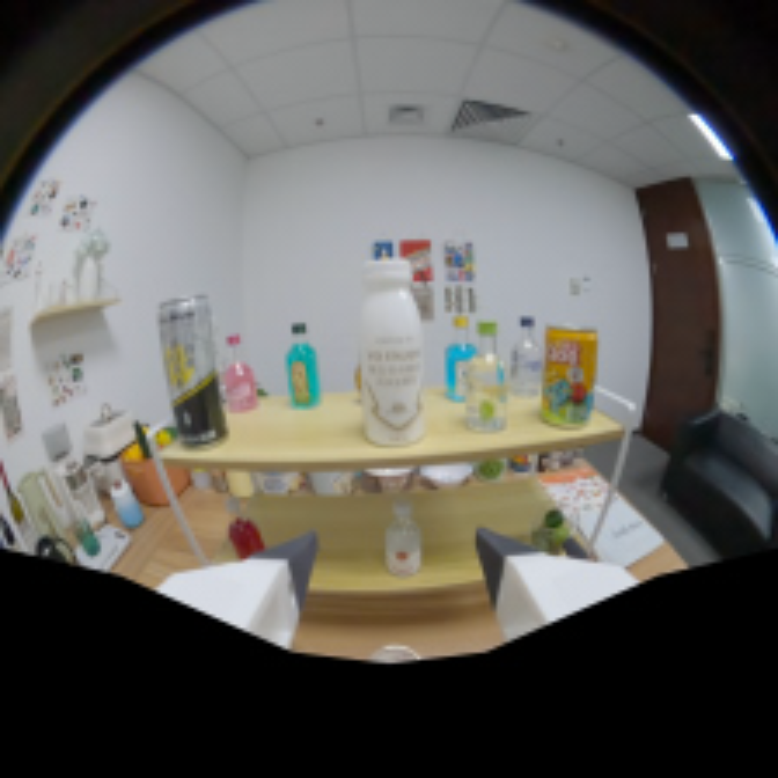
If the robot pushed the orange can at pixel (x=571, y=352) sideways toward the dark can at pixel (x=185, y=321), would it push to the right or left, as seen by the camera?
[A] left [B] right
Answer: A
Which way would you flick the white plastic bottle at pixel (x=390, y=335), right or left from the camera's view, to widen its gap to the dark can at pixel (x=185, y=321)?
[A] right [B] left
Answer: A
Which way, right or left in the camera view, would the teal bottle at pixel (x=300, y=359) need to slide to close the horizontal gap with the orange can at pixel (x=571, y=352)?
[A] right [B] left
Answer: A
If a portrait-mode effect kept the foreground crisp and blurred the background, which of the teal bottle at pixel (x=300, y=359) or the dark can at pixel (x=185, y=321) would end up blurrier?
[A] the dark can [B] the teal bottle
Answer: B
